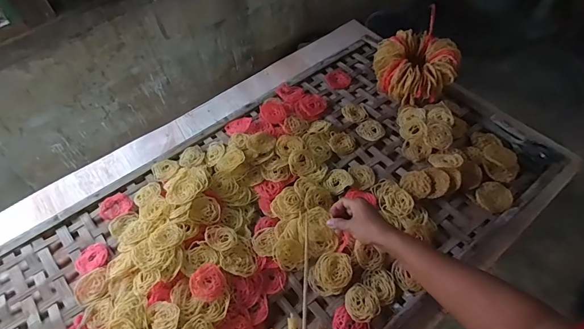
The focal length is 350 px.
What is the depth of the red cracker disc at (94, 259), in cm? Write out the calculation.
Edge pixels: (74, 266), (109, 250)
Real size ≈ 8.1 cm
Size in pixels = √((109 - 74)² + (266 - 250)²) = 38 px
Depth = focal length · real size / size in pixels = 350 · 8.1 / 38 = 74.6 cm
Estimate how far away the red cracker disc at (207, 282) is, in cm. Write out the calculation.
Edge pixels: (208, 263), (208, 302)
Real size ≈ 7.3 cm
Size in pixels = 302 - 263 = 39 px
Depth = focal length · real size / size in pixels = 350 · 7.3 / 39 = 65.5 cm
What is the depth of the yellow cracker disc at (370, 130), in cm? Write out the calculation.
Edge pixels: (355, 130), (384, 130)
Real size ≈ 7.5 cm
Size in pixels = 384 - 355 = 29 px
Depth = focal length · real size / size in pixels = 350 · 7.5 / 29 = 90.5 cm
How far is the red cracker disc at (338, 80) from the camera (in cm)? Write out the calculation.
Edge pixels: (325, 78), (351, 78)
Real size ≈ 7.5 cm
Size in pixels = 351 - 325 = 26 px
Depth = focal length · real size / size in pixels = 350 · 7.5 / 26 = 101.0 cm
